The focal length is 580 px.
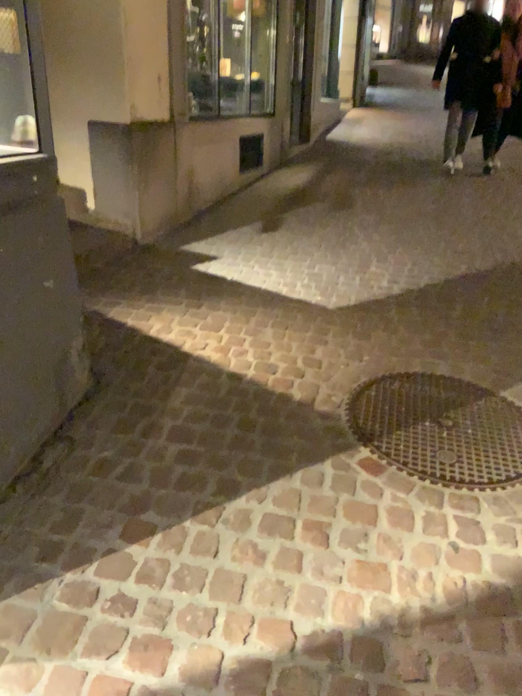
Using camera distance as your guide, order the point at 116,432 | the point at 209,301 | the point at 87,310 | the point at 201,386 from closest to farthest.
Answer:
the point at 116,432
the point at 201,386
the point at 87,310
the point at 209,301

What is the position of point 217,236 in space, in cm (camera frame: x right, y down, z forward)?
(-29, -72, 400)

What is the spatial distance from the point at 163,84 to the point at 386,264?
1.79 metres

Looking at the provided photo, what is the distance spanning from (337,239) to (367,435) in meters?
2.14

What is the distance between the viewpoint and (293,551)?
5.24 feet

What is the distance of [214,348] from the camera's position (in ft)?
8.50

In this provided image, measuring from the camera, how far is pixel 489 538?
1672mm

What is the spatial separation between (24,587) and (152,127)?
2997mm

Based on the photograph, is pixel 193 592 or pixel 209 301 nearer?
pixel 193 592

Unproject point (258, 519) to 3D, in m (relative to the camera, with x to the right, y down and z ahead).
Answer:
(0.00, 0.53, 1.70)

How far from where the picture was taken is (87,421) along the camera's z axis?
208 centimetres

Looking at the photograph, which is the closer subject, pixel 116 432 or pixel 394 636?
pixel 394 636

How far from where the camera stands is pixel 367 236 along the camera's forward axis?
3.98 m

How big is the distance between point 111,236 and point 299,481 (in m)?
2.65

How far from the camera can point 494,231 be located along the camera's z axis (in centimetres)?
409

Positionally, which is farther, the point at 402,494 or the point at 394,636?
the point at 402,494

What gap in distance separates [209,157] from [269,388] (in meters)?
2.87

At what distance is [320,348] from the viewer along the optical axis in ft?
8.68

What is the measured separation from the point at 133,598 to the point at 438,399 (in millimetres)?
1384

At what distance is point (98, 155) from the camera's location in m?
3.89

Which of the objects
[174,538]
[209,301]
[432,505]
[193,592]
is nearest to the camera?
[193,592]

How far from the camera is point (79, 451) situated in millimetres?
1941

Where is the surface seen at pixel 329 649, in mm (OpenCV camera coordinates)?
(160, 719, 1344)
